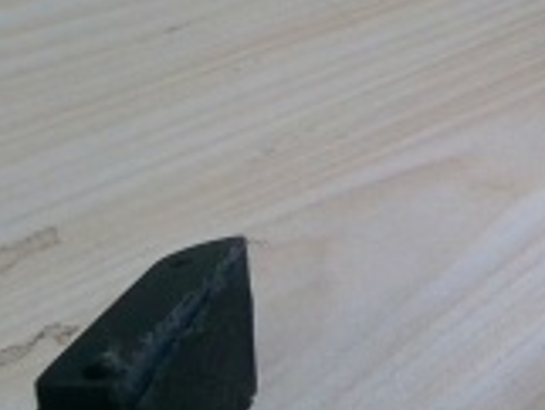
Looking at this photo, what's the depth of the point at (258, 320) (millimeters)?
The camera is 170 millimeters from the point at (258, 320).

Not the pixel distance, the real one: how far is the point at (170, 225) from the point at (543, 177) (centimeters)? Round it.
Roughly 10 centimeters in a straight line.

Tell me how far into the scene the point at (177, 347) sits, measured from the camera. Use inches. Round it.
3 inches, roughly.

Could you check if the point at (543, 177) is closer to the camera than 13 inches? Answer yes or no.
Yes

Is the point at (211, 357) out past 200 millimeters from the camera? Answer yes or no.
No

